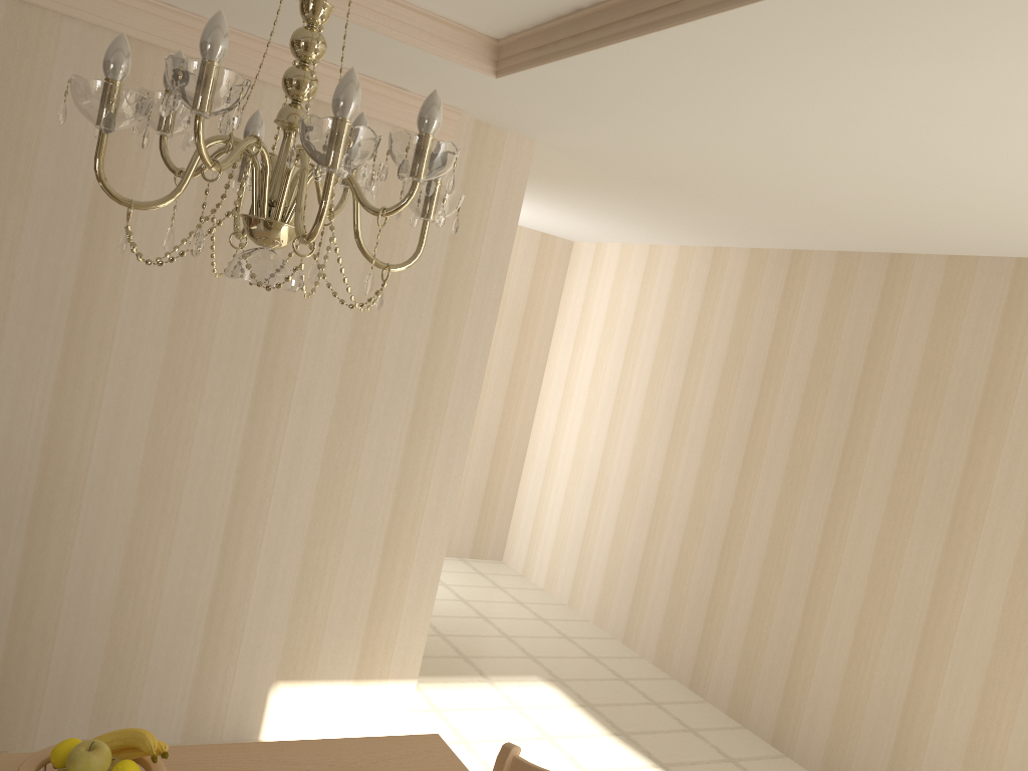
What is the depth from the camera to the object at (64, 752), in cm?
150.4
